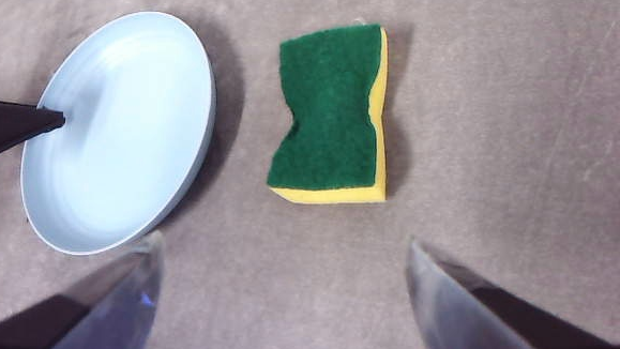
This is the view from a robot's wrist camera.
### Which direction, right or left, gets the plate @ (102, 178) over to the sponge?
Right.

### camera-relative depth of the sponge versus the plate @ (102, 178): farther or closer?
Closer.

